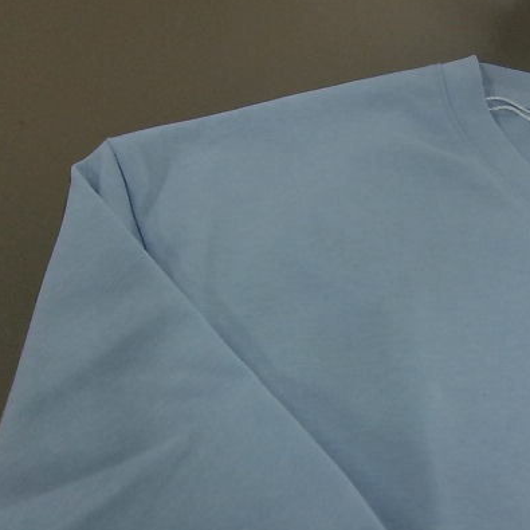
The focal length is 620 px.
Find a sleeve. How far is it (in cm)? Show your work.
Pixel: (149, 483)
Endpoints: (16, 374), (342, 474)
Span in the image = √((342 - 16)² + (474 - 374)²) = 341 px
Real span ≈ 11.5 cm
Distance = focal length · real span / span in the image = 620 · 11.5 / 341 = 20.9 cm
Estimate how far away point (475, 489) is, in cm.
19.8
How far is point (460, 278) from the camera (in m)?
0.236
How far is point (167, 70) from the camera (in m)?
0.286
